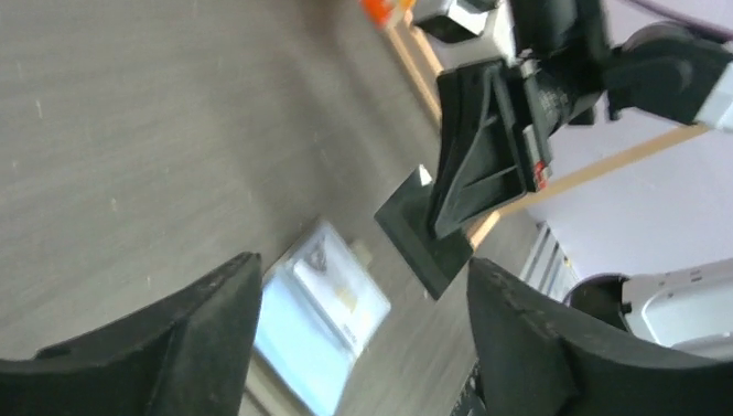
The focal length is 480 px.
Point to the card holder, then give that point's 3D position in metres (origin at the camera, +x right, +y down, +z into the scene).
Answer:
[316,324], at (-0.037, 0.088, 0.361)

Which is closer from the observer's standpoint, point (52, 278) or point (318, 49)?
point (52, 278)

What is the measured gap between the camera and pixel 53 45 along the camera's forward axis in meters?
0.31

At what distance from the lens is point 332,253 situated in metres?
0.39

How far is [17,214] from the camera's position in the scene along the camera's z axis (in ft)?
0.84

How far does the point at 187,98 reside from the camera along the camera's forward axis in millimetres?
366

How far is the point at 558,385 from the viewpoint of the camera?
0.249ft

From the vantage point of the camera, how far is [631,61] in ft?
1.13

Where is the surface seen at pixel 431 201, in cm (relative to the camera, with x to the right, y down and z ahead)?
(4.6, -0.5, 33.8)

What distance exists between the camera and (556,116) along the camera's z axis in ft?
1.18

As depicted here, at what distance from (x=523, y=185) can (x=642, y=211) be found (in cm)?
48.8

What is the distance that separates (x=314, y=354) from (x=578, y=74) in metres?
0.30

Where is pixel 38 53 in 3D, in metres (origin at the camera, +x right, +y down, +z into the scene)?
(-0.205, -0.096, 0.296)

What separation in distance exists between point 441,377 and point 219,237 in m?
0.26

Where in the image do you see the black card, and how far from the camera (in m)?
[421,236], 0.330 m

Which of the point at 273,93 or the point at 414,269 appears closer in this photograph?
the point at 414,269

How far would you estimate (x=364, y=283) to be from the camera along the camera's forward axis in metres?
0.41

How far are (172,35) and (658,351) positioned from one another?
40.0 centimetres

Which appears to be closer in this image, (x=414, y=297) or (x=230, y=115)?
(x=230, y=115)
